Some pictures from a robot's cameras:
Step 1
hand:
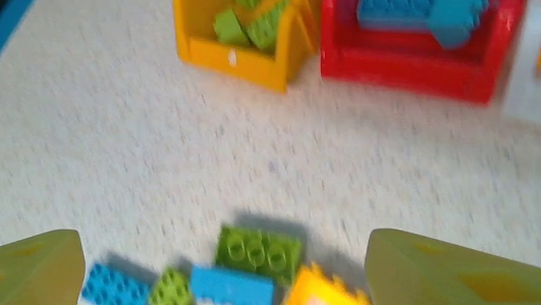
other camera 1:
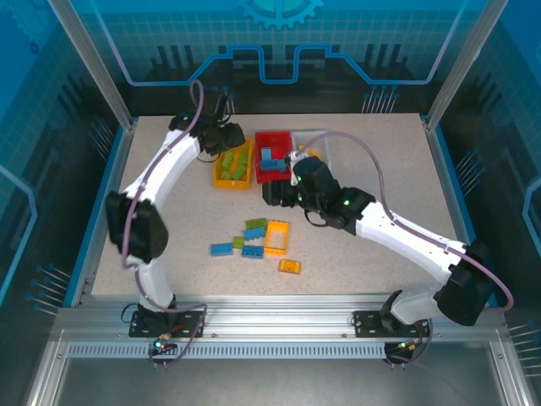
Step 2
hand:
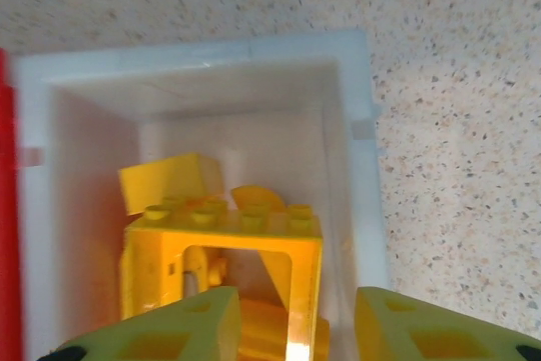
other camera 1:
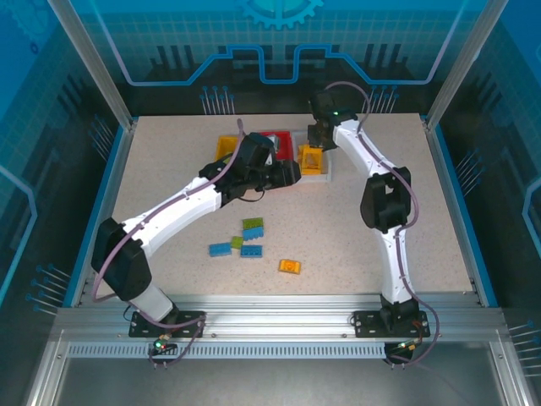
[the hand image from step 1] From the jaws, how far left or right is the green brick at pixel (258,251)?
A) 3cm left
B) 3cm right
B
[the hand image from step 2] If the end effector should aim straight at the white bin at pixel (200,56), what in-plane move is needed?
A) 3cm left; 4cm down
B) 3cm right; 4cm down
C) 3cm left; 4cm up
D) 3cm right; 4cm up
C
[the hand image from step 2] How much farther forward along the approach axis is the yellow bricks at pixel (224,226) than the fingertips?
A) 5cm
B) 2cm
A
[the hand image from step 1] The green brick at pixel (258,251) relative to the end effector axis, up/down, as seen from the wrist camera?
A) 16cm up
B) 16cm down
B
